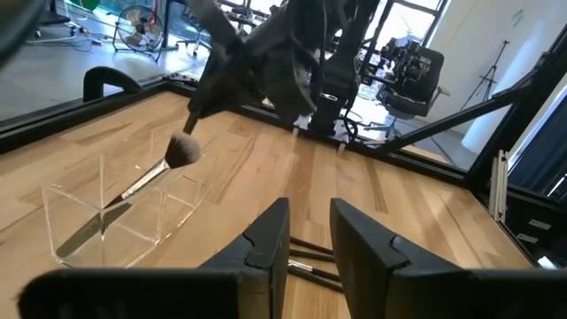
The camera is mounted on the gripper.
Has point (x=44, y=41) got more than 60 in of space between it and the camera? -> yep
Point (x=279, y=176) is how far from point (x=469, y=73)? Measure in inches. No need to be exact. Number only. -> 165
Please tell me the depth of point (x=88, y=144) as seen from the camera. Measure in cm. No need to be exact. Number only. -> 39
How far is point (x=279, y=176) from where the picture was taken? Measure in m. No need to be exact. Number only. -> 0.46
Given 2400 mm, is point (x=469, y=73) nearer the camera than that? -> nope
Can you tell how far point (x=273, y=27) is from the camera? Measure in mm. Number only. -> 275
